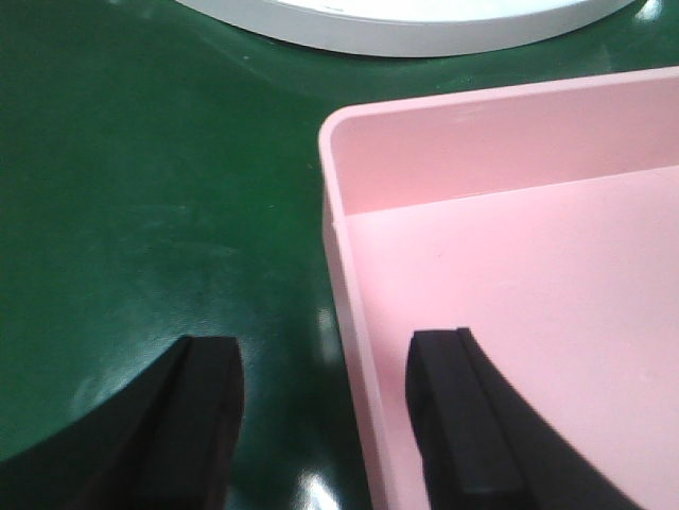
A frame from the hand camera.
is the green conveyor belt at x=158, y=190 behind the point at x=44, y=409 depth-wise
yes
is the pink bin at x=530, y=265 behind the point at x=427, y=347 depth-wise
yes
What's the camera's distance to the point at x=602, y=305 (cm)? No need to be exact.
29
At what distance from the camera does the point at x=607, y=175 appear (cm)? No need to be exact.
31
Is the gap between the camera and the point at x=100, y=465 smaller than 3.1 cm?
no
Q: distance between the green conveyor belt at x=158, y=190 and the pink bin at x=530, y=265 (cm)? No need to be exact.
21
